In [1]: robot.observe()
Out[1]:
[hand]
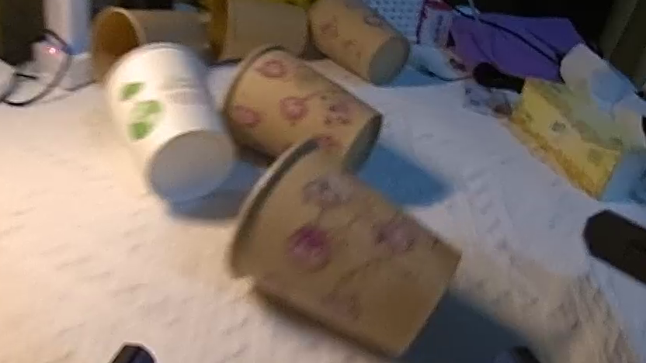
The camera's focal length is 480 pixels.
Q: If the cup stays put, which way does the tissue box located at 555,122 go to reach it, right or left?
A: Left
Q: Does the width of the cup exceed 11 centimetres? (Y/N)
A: N
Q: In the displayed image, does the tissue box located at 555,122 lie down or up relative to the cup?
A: Up
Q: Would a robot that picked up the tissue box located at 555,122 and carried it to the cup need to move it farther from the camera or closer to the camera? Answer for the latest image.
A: Closer
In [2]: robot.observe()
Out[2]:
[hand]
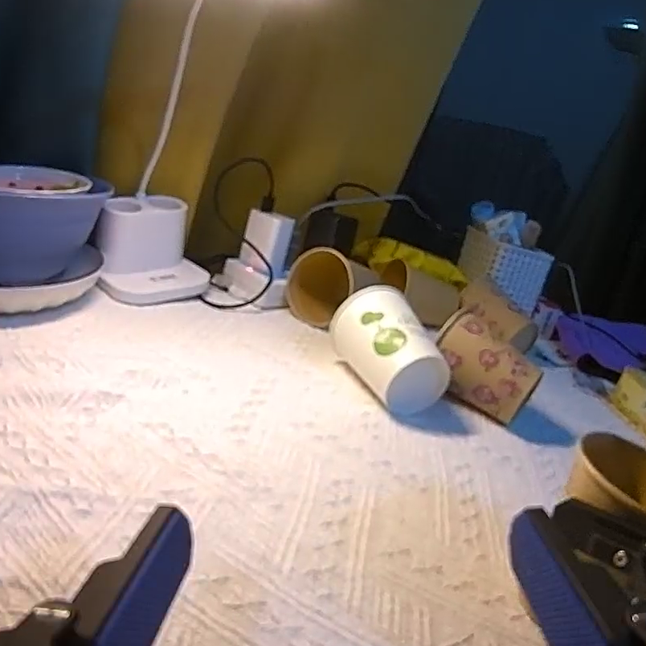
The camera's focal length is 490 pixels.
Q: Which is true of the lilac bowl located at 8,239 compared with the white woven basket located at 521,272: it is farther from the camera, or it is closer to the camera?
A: Closer
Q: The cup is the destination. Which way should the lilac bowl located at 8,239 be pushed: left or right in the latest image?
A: Right
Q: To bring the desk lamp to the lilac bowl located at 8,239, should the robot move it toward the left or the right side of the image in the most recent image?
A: Left
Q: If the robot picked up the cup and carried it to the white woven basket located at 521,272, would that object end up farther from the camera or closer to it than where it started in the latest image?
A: Farther
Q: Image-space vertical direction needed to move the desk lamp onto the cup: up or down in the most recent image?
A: Down
